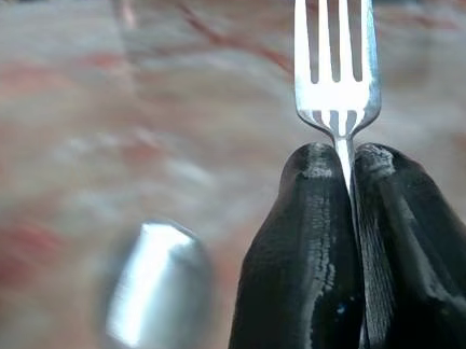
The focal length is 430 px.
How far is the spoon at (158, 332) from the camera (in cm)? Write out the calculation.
Actual span ≈ 3.5 cm
Opposite edges: (103, 332), (206, 332)
Span in pixels = 206 - 103 = 103 px
Distance = focal length × actual span / span in pixels = 430 × 3.5 / 103 = 14.6 cm
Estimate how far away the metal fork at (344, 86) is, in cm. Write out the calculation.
Actual span ≈ 2.3 cm
Opposite edges: (296, 91), (378, 84)
Span in pixels = √((378 - 296)² + (91 - 84)²) = 82 px
Distance = focal length × actual span / span in pixels = 430 × 2.3 / 82 = 12.1 cm
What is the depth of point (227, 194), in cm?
24.9
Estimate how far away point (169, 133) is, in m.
0.329
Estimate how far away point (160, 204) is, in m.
0.244
